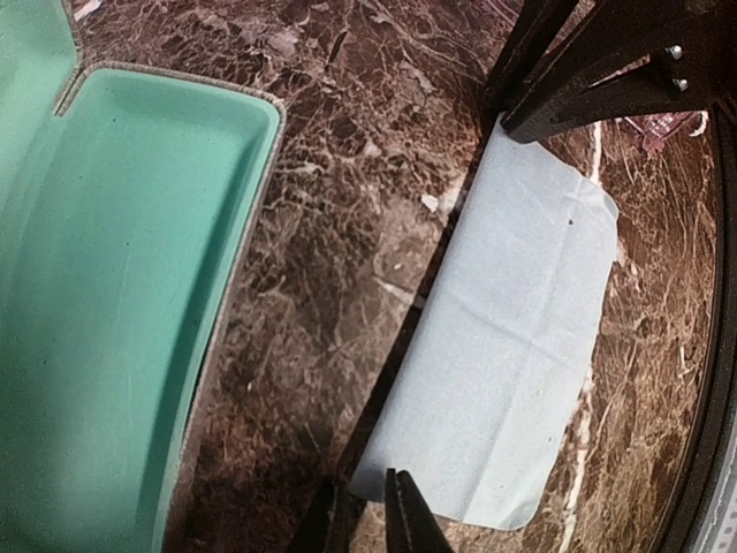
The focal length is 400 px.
Depth check: which is nearer the camera, pixel (196,285) or pixel (503,260)?

pixel (196,285)

Find the distance between pixel (147,39) and the camera. A rough figure will do.

~11cm

Out of pixel (169,17) and pixel (33,358), which is closer in?

pixel (33,358)

camera distance: pixel (524,171) less than pixel (77,224)?

no

